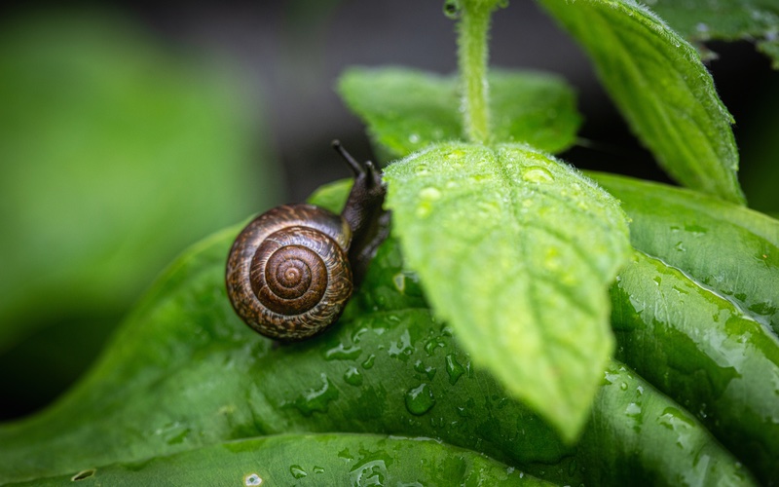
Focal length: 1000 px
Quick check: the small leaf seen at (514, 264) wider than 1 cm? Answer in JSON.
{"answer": true}
